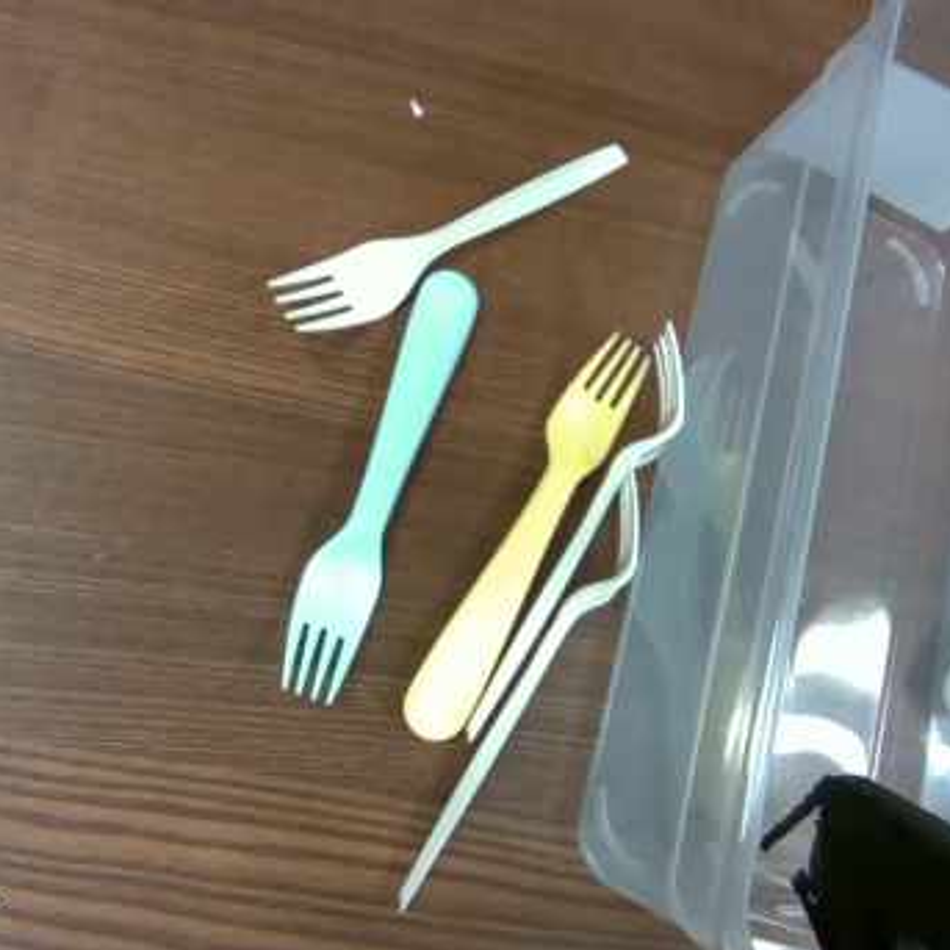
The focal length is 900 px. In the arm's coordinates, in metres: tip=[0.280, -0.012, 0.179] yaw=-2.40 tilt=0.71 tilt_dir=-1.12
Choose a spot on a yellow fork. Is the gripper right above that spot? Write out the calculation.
Yellow fork: pixel (588, 416)
Going straight down, the gripper lands at: (232, 736)
Error right in the image ≈ 0.122 m
Error up in the image ≈ 0.113 m
Image right, in the arm's axes = (cos(yaw), sin(yaw)) = (cos(-2.40), sin(-2.40)) = (-0.737, -0.675)
Image up, in the arm's axes = (-sin(yaw), cos(yaw)) = (0.675, -0.737)
Move = error right * image right + error up * image up = 0.122 * (-0.737, -0.675) + 0.113 * (0.675, -0.737) = (-0.014, -0.166) m
Goal = tip + move = (0.280, -0.012) + (-0.014, -0.166) = (0.266, -0.178) m
Distance to move = sqrt((-0.014)^2 + (-0.166)^2) = 0.167 m
Lined up (within 0.02 m)? 0.167 >= 0.02, so no
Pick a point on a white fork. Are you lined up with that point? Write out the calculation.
White fork: pixel (361, 281)
Going straight down, the gripper lands at: (232, 736)
Error right in the image ≈ 0.037 m
Error up in the image ≈ 0.156 m
Image right, in the arm's axes = (cos(yaw), sin(yaw)) = (cos(-2.40), sin(-2.40)) = (-0.737, -0.675)
Image up, in the arm's axes = (-sin(yaw), cos(yaw)) = (0.675, -0.737)
Move = error right * image right + error up * image up = 0.037 * (-0.737, -0.675) + 0.156 * (0.675, -0.737) = (0.078, -0.140) m
Goal = tip + move = (0.280, -0.012) + (0.078, -0.140) = (0.358, -0.152) m
Distance to move = sqrt(0.078^2 + (-0.140)^2) = 0.160 m
Lined up (within 0.02 m)? 0.160 >= 0.02, so no
